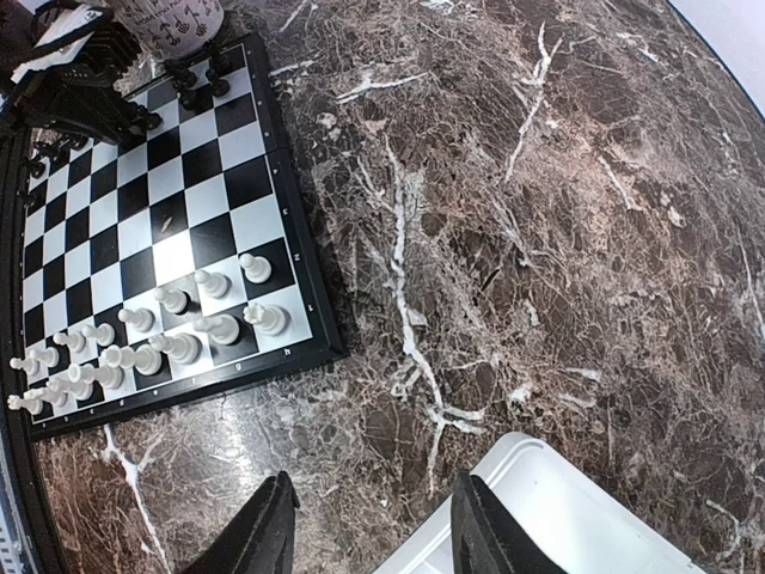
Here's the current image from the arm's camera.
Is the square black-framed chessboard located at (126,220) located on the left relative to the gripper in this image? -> Yes
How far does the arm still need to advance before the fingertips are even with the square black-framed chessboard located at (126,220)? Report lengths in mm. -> ~198 mm
